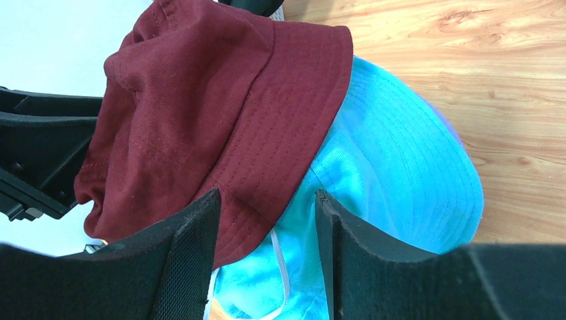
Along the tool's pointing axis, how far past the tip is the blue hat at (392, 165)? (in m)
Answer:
~0.031 metres
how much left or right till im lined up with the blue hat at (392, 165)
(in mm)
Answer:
76 millimetres right
